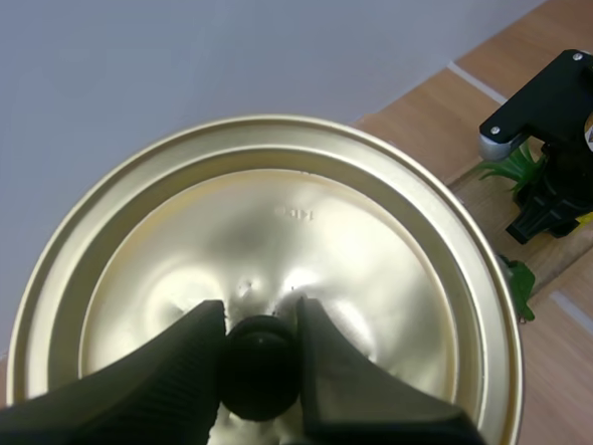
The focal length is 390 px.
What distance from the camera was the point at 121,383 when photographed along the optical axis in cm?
7.0

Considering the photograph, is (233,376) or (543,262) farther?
(543,262)

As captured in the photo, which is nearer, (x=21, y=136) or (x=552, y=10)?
(x=21, y=136)

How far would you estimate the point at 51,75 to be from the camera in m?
0.283

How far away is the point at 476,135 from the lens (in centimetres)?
50.1

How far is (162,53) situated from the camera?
0.318 metres

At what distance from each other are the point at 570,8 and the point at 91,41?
2.179 ft

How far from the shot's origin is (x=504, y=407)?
133mm

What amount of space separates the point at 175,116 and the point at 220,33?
8.5cm

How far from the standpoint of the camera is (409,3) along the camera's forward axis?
0.439m

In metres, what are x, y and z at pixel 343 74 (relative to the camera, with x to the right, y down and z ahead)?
(0.055, -0.174, 0.459)

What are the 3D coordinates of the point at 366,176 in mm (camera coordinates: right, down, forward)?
(28, -18, 155)

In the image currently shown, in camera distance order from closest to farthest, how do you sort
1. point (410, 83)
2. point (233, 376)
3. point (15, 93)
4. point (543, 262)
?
point (233, 376) < point (15, 93) < point (543, 262) < point (410, 83)

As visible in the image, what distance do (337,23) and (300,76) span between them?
0.213 ft

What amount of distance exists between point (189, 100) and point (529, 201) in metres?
0.322

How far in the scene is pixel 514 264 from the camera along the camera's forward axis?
1.196 feet

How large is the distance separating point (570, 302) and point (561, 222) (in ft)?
0.360

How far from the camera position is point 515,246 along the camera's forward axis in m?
0.414

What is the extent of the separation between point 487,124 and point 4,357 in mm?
577

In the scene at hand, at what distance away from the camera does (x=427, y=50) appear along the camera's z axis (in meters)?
0.518

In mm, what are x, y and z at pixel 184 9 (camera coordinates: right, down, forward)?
(-86, -165, 303)

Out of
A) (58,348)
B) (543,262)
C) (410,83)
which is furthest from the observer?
(410,83)
